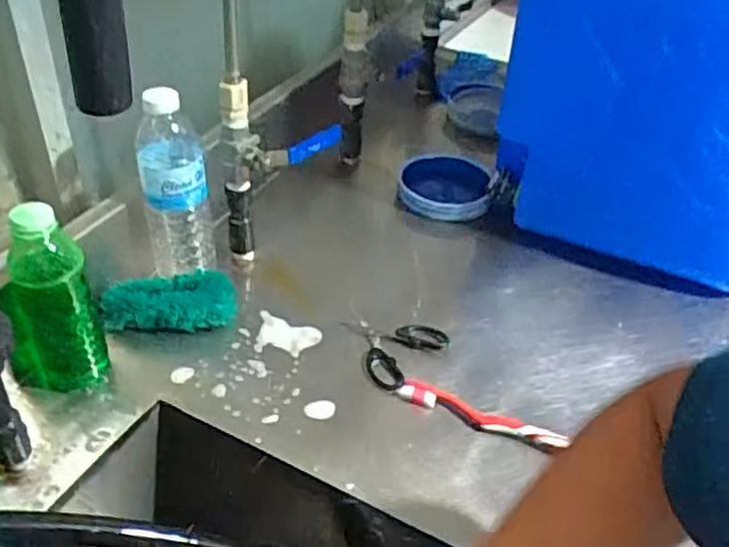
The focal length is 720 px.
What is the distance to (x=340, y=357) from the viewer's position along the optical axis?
0.681 meters

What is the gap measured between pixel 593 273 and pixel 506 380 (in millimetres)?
207

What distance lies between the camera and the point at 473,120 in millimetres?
1024

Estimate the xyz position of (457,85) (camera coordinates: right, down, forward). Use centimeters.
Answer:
(14.3, -28.7, 109.3)

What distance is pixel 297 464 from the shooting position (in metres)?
0.590

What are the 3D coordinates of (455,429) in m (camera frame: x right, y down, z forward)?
(0.080, 0.137, 0.627)

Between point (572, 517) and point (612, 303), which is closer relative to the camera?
point (572, 517)

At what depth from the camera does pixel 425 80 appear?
1061mm

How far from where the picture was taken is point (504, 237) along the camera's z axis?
2.757 feet

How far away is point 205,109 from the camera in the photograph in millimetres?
1040

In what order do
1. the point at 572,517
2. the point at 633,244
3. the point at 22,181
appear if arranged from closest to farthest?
the point at 572,517 < the point at 22,181 < the point at 633,244

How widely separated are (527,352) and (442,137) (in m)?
0.510

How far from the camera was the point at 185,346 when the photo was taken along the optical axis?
68.3 centimetres

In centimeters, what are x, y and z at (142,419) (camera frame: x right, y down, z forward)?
(-19.3, 12.7, 62.3)

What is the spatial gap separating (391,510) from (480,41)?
1.263m

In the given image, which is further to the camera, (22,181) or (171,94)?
(22,181)

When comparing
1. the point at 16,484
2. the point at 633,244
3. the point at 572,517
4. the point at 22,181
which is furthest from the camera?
the point at 633,244

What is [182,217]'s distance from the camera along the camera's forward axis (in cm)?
69.0

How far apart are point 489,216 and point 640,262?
177mm

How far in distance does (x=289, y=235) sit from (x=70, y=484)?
0.437m

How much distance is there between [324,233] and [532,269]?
0.942ft

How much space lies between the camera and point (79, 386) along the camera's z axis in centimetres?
63.8

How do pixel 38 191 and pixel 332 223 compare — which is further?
pixel 332 223
